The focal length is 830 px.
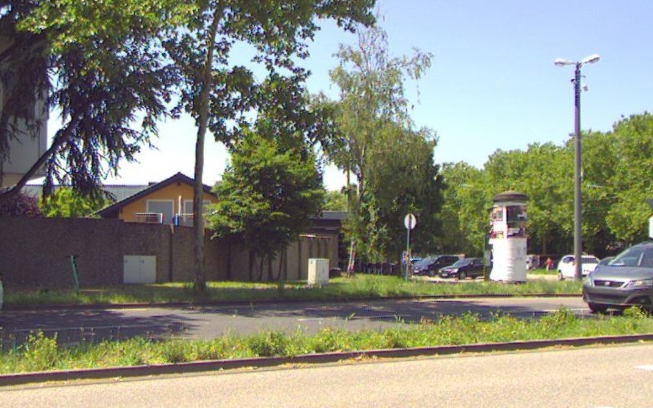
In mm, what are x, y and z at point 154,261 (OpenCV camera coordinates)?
(-6956, 2242, 32937)

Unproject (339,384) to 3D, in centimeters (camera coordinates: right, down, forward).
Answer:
(10, 176, 855)

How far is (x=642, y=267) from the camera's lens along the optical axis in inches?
830

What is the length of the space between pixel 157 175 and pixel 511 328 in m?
52.1

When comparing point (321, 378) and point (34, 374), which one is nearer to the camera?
point (34, 374)

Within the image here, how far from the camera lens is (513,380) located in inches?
372

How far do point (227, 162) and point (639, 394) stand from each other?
30557 mm

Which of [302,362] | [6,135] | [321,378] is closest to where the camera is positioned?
[321,378]

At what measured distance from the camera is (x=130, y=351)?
912 cm

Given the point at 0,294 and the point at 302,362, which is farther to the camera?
the point at 0,294

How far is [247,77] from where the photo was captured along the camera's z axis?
2190cm

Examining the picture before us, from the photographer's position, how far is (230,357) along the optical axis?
32.3ft

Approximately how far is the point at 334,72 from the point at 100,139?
71.9 feet

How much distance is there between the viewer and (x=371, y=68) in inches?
1762

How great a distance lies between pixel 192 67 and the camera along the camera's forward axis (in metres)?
20.3

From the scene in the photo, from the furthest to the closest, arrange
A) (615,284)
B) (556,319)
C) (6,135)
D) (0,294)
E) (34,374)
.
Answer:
(6,135), (615,284), (556,319), (0,294), (34,374)

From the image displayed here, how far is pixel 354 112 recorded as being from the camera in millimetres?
44746

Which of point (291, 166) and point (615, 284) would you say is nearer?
point (615, 284)

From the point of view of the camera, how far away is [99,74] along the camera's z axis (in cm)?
2099

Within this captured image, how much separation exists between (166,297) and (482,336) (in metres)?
8.69

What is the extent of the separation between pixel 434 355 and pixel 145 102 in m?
11.6

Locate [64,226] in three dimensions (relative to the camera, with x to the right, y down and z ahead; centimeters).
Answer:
(-947, 76, 2896)

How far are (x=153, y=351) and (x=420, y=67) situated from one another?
119 feet
